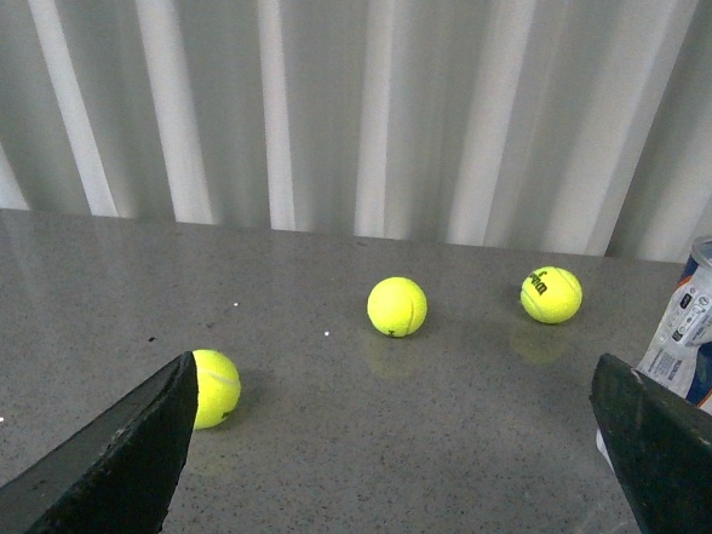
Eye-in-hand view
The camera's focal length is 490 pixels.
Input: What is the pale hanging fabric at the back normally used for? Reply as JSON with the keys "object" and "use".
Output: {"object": "curtain", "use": "covering a window or screening off a space"}
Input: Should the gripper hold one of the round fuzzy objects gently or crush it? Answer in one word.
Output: Gently
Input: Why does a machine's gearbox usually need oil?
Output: Oil reduces friction and wear between the gears and helps carry heat away.
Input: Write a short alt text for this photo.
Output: Three yellow tennis balls rest on a dark speckled surface in front of a pale curtain, with a blue and white container at the right edge.
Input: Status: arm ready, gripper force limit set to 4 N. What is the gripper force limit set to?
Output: 4 N
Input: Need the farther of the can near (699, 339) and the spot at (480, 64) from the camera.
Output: The spot at (480, 64)
